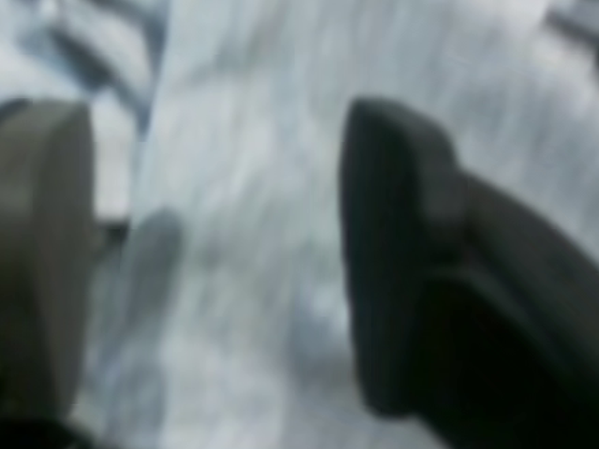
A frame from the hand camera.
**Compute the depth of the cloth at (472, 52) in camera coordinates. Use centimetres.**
16.7 cm or so.

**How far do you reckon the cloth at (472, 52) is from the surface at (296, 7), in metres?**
About 0.040 m, straight-line.

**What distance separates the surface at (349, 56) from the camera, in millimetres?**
169 mm, roughly.

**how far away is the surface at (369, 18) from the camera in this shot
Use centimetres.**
About 16.9 cm from the camera.

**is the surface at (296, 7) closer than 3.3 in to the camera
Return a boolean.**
False

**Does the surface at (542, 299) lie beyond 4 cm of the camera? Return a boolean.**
True

